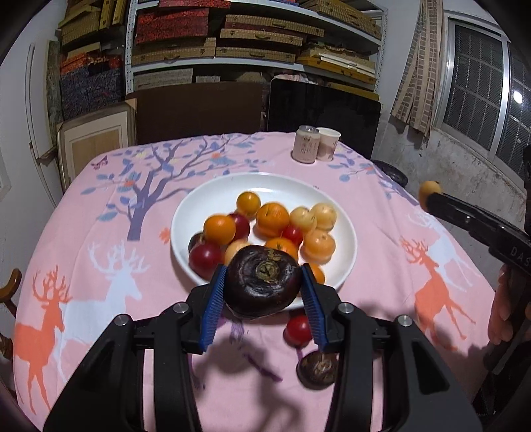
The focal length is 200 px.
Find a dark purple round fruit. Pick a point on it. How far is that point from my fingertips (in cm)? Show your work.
Where the fingertips would meet: at (262, 272), depth ≈ 13.1 cm
Dark purple round fruit: at (262, 284), depth ≈ 10.3 cm
Ahead = object depth - fingertip depth = 10.3 - 13.1 = -2.8 cm
Right of the fingertips ≈ 0.0 cm
Down from the fingertips ≈ 0.0 cm
Total distance = √(ahead² + right² + down²) = √((-2.8)² + 0.0² + 0.0²) = 2.8 cm
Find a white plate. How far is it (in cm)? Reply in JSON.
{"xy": [345, 216], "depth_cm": 30.2}
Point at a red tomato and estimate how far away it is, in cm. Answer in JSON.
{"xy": [297, 328], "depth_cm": 17.7}
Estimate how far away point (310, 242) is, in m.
0.26
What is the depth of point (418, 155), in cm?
119.7
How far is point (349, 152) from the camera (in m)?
0.61
